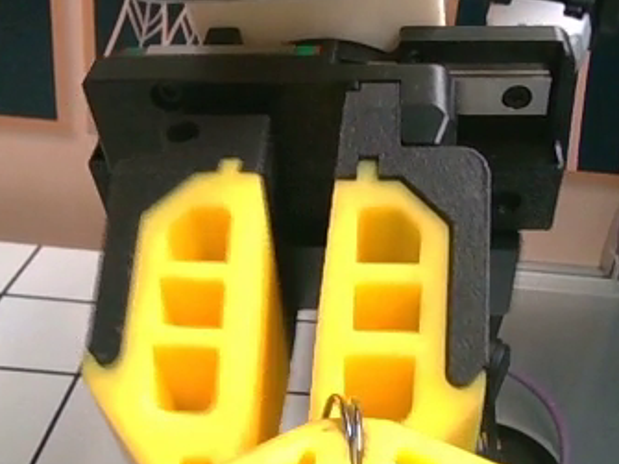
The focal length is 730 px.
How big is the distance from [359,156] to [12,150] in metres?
0.730

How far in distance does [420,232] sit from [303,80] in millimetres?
38

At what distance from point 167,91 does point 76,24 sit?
0.635 meters

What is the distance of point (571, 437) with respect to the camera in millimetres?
552

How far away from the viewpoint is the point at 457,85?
0.481 feet

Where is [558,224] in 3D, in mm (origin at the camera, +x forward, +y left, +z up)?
(777, -269, 8)

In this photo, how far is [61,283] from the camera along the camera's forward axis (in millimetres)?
689

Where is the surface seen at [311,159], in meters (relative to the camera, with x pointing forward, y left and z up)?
(0.146, -0.001, 0.015)

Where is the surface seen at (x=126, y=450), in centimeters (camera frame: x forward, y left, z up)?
(11.1, 2.7, -3.2)

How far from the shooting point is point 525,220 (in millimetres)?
161

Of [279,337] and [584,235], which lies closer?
[279,337]

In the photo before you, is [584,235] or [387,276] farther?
[584,235]

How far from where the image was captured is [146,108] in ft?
0.464

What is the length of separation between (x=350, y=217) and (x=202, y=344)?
3.1cm

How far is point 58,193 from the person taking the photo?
79.0cm

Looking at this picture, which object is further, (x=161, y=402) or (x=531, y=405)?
(x=531, y=405)

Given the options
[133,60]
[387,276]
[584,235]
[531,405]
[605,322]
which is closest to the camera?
[387,276]

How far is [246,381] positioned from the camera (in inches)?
4.37

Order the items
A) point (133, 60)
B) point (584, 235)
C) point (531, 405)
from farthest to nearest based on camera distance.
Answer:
point (584, 235)
point (531, 405)
point (133, 60)

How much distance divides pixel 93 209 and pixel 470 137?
697 mm

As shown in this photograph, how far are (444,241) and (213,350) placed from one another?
4.0 centimetres

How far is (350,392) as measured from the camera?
112 mm

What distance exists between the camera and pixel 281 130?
14.2cm
